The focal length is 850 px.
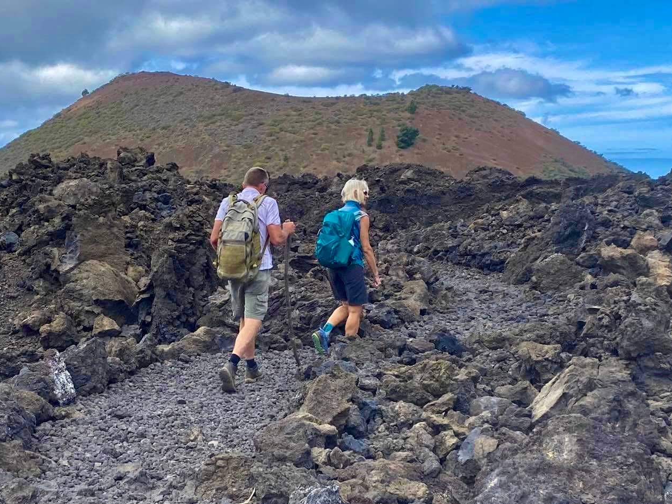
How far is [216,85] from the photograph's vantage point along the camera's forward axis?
7933 centimetres

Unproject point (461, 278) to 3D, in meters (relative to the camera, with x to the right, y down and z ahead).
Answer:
(2.00, 0.42, 13.41)

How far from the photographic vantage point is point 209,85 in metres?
79.6

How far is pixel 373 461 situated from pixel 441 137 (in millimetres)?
53499

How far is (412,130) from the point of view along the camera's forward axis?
5422 cm

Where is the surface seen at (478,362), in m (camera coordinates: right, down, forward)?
(1.31, 1.01, 7.76)

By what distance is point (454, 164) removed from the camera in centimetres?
5034

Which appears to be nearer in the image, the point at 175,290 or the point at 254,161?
the point at 175,290

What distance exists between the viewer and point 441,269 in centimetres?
1412

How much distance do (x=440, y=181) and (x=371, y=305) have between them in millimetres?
13201

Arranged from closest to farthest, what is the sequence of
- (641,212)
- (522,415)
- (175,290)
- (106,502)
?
(106,502), (522,415), (175,290), (641,212)

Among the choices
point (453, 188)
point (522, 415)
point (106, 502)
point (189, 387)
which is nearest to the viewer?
point (106, 502)

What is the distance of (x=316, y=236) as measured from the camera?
677 inches

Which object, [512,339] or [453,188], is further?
[453,188]

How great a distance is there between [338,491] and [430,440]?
1.21 metres

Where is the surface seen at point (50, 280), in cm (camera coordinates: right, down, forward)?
(-325, 33, 999)

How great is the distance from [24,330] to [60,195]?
13.7 ft

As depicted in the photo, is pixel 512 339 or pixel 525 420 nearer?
pixel 525 420

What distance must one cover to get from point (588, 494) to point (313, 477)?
1.55 m

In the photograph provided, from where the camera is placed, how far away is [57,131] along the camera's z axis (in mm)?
76228

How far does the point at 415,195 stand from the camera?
21.3 m

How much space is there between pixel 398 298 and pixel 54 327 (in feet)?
12.7

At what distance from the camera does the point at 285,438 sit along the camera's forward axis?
5.27 meters
